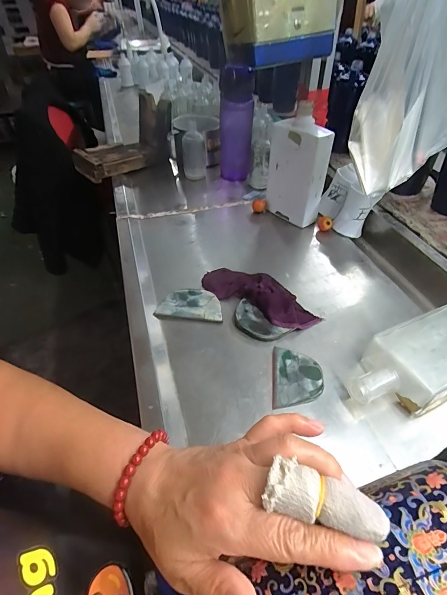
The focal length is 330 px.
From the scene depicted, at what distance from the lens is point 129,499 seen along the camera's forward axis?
222 mm

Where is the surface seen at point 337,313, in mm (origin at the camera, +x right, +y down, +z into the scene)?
(170, 23, 499)

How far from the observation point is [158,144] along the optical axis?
0.898 m

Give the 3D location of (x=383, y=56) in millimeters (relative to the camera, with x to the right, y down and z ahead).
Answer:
(183, -276, 384)

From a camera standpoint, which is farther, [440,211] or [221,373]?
[440,211]

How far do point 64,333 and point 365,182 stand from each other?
3.821 ft

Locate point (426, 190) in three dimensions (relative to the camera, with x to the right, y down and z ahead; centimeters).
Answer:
(43.2, -22.8, 71.3)

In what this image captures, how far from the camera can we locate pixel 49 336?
125.5 centimetres

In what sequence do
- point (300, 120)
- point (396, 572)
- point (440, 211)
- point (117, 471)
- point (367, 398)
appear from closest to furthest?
point (396, 572), point (117, 471), point (367, 398), point (300, 120), point (440, 211)

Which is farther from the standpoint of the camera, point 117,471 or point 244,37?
point 244,37

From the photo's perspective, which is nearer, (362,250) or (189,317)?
(189,317)

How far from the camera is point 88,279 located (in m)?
1.466

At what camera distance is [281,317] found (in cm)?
46.6

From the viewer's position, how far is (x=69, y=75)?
2244 millimetres

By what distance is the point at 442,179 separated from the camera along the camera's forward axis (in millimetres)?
624

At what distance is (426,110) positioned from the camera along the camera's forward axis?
44.9cm

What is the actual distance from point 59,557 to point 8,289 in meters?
1.636

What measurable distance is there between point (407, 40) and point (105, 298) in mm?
1384

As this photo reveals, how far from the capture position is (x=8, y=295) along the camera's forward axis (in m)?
1.555

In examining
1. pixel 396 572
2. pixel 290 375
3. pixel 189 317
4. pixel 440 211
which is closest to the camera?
pixel 396 572

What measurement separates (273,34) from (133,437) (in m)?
0.580

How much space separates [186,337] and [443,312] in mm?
338

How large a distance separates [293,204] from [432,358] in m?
0.376
